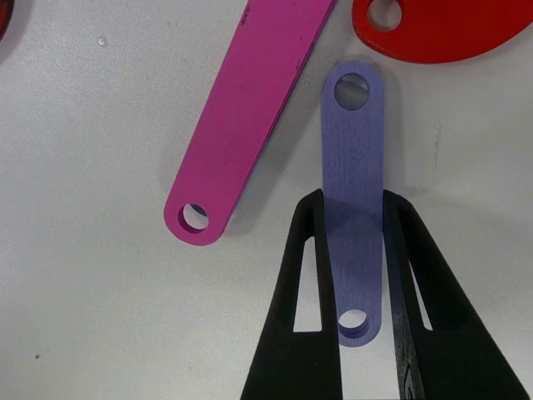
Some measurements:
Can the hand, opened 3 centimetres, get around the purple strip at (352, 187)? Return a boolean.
true
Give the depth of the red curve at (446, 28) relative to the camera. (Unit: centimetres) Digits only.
10.6
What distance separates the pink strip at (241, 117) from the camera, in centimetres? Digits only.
11.6
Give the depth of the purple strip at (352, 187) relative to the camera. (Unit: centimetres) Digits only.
11.5
